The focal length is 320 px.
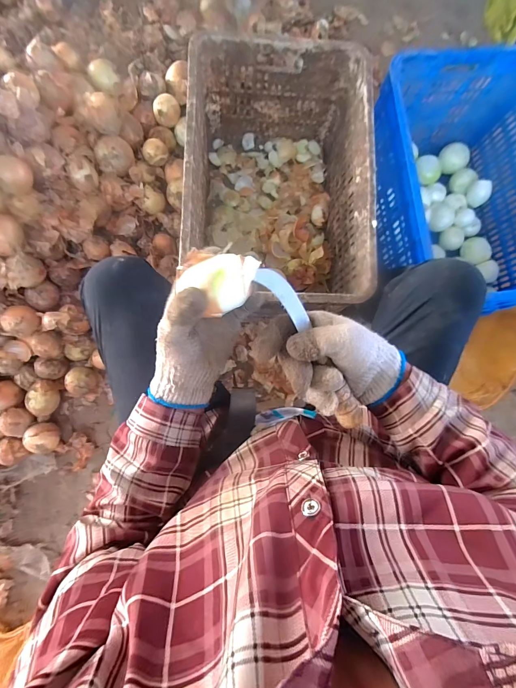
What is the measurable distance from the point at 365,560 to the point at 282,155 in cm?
96.5

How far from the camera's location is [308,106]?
2.626 ft

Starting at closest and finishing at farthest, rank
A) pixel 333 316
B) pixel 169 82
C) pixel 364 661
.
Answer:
pixel 364 661, pixel 333 316, pixel 169 82

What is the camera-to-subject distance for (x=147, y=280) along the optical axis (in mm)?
433

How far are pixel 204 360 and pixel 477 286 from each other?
1.258 ft

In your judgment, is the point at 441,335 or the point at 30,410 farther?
the point at 30,410

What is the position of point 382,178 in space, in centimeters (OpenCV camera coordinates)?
(30.3, -40.3, 78.0)

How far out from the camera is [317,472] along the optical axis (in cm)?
22.9

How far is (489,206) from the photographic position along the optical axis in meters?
0.935

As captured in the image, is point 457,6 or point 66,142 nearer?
point 66,142

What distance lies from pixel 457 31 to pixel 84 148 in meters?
1.280

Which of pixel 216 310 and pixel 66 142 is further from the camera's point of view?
pixel 66 142

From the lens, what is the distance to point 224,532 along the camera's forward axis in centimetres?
21.6

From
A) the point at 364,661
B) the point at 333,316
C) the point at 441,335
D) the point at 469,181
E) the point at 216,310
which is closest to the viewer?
the point at 364,661

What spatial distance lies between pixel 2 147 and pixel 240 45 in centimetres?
52.2

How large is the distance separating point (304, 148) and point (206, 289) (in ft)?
2.625

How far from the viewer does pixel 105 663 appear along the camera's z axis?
0.518 ft

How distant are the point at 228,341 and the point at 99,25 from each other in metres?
1.113

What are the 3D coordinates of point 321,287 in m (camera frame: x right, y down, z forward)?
(0.166, -0.148, 0.838)

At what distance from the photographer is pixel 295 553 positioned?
184 millimetres

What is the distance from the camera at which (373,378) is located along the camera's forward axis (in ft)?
1.023

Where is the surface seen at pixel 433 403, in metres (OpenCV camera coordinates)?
(0.167, 0.056, 0.305)

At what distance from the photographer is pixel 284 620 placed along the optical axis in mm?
158
